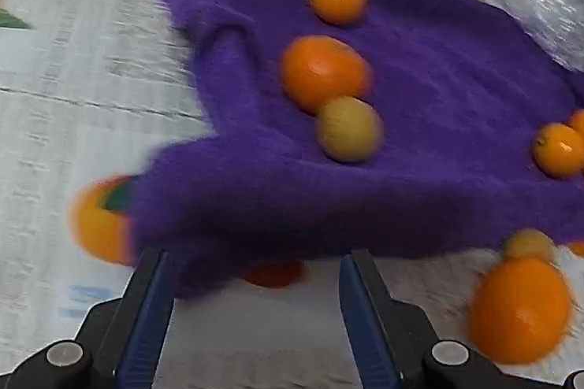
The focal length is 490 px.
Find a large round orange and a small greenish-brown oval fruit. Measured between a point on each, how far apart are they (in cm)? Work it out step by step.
Large round orange: at (323, 70), depth ≈ 21.5 cm
Small greenish-brown oval fruit: at (349, 127), depth ≈ 19.7 cm
Gap in the image plane ≈ 2.7 cm
Depth gap = 21.5 - 19.7 = 1.8 cm
Total distance = sqrt(gap in the image plane^2 + depth gap^2) = sqrt(2.7^2 + 1.8^2) = 3.2 cm
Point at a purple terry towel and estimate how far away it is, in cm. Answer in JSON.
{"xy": [463, 91], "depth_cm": 29.8}
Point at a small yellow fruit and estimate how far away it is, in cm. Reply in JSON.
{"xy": [529, 240], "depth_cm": 19.1}
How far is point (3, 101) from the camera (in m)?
0.182
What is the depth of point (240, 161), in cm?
14.5
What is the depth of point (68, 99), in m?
0.195
